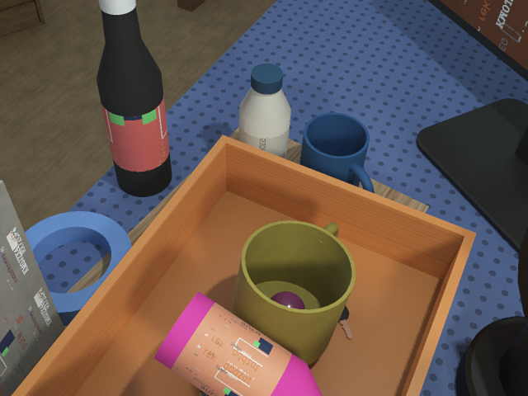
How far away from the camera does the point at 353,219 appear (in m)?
0.606

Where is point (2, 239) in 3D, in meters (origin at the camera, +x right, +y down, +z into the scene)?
(-0.173, 0.028, 0.410)

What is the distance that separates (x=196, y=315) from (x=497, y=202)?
38.1cm

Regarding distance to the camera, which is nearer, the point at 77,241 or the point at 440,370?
the point at 440,370

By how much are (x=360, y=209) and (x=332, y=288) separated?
3.73 inches

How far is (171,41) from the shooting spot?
232.0 centimetres

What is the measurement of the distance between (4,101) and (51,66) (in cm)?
22.6

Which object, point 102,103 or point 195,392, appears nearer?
point 195,392

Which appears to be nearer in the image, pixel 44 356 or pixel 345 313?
pixel 44 356

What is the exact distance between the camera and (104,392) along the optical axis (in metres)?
0.520

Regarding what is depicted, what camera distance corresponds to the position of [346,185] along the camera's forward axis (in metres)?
0.586

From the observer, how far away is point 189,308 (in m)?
0.449

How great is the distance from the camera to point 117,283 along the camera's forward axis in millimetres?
511

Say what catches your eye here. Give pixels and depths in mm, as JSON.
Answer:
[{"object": "bottle", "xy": [133, 103], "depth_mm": 566}]

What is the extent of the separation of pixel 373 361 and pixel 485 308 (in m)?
0.129

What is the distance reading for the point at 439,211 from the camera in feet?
2.194

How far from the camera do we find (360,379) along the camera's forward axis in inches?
21.11

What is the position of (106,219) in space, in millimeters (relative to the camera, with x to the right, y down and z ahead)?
(-156, 22, 612)
